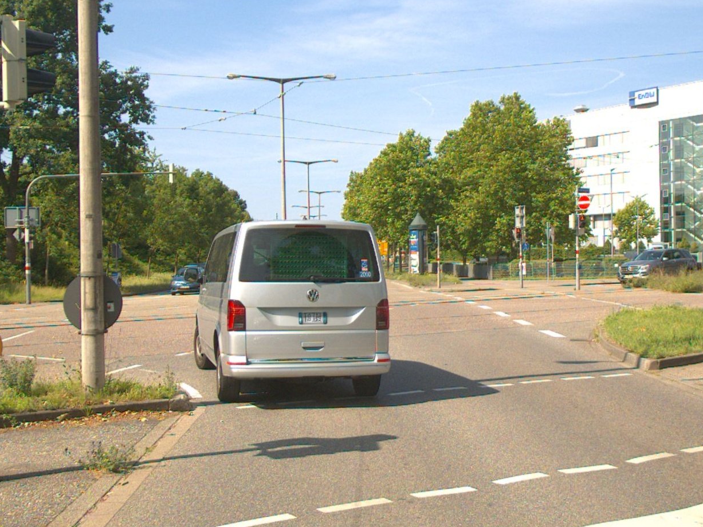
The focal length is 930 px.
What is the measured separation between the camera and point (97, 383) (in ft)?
31.0

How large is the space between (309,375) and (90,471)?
302 centimetres

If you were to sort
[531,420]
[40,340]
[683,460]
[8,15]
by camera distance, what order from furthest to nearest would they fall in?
[40,340] → [531,420] → [683,460] → [8,15]

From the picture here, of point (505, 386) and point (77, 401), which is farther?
point (505, 386)

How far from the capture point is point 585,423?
29.5 ft

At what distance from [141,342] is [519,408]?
10.7 meters

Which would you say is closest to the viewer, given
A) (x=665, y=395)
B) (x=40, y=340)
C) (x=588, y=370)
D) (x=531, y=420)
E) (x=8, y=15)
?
(x=8, y=15)

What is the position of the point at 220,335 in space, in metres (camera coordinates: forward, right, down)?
(10.53, -1.49, 0.78)

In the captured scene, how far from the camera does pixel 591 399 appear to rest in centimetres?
1047

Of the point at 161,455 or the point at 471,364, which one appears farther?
the point at 471,364

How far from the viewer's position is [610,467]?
7.11 m

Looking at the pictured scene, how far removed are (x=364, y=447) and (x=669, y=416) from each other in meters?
3.50

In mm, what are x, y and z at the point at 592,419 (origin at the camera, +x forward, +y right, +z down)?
(9186, 2397, 1480)

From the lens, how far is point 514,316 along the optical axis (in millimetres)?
23980

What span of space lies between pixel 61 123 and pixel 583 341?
4297 cm

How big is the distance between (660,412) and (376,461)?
3.85m

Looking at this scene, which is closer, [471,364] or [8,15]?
[8,15]

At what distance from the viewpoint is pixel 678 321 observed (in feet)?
58.9

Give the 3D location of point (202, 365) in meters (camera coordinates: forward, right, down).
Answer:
(14.34, -2.30, 1.50)

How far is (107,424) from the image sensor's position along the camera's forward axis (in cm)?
891

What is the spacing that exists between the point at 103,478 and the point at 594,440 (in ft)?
14.0

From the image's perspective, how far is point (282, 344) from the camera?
374 inches

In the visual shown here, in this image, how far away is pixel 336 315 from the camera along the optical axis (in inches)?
382
